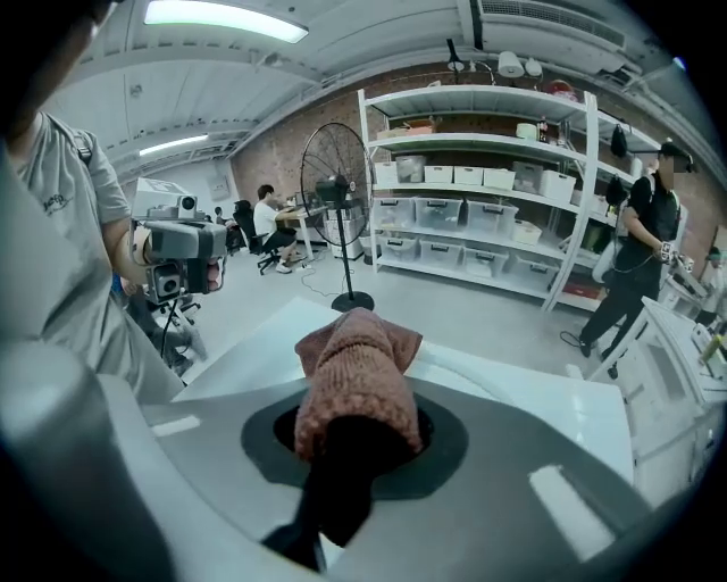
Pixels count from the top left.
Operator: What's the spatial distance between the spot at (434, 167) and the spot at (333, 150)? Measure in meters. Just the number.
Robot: 1.73
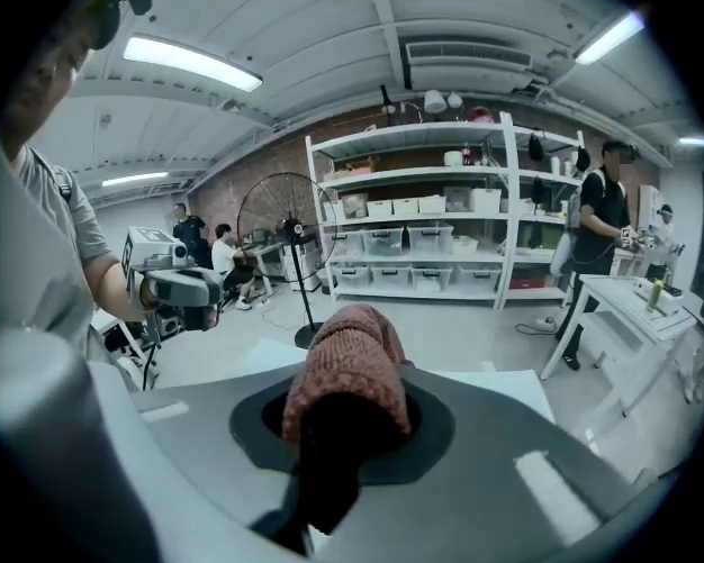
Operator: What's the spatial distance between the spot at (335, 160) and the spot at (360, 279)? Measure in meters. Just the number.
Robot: 1.67
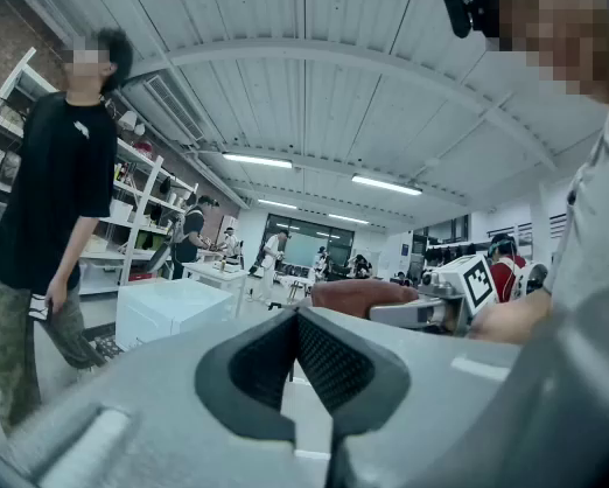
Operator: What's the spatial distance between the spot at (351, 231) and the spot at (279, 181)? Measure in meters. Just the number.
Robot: 2.55
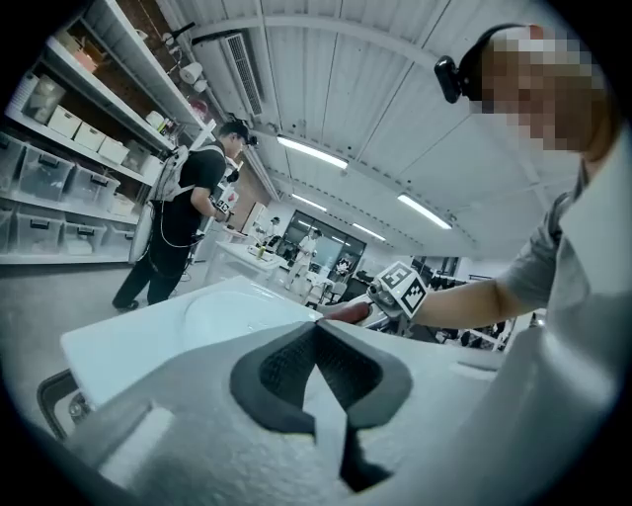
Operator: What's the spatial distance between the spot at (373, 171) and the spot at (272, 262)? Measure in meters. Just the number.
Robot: 2.29
